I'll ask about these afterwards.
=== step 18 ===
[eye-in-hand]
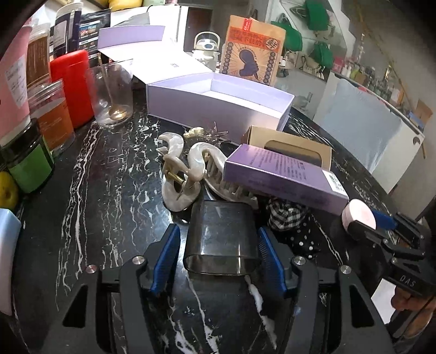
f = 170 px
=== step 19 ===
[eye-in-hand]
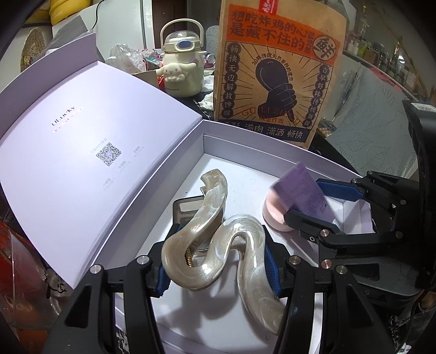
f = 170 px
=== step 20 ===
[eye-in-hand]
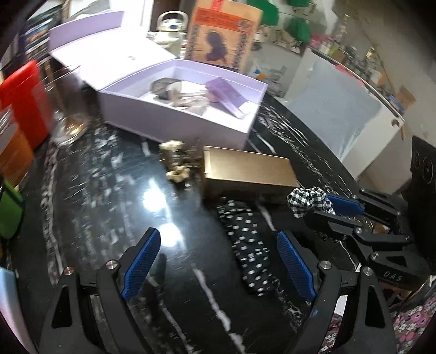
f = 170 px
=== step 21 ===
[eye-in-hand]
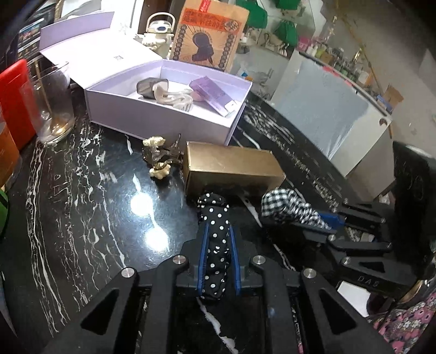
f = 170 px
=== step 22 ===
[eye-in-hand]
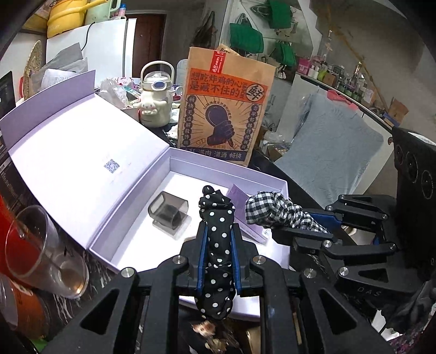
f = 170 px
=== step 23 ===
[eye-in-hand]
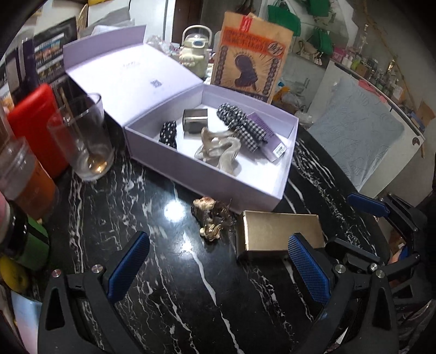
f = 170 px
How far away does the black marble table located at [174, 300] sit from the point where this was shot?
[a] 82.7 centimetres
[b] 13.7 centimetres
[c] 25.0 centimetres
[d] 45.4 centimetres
[b] 13.7 centimetres
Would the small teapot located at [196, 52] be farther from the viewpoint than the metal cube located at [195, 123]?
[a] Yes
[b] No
[a] Yes
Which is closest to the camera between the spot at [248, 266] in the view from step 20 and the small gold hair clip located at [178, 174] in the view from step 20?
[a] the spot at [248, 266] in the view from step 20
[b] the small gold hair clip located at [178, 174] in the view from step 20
[a] the spot at [248, 266] in the view from step 20
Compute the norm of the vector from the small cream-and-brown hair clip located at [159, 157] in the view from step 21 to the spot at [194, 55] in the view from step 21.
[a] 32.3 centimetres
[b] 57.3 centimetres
[a] 32.3 centimetres
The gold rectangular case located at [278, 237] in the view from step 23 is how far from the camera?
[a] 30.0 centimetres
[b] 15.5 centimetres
[b] 15.5 centimetres
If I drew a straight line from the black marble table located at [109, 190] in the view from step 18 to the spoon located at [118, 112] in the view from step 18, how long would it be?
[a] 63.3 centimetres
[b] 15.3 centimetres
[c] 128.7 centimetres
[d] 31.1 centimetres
[b] 15.3 centimetres
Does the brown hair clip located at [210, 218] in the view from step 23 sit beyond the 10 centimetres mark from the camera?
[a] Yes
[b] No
[a] Yes
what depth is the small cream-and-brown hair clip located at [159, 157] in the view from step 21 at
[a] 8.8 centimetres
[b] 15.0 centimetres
[b] 15.0 centimetres
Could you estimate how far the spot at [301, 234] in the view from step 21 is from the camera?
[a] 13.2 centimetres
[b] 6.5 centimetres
[a] 13.2 centimetres
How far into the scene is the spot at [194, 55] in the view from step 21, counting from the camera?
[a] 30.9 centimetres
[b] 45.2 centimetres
[a] 30.9 centimetres
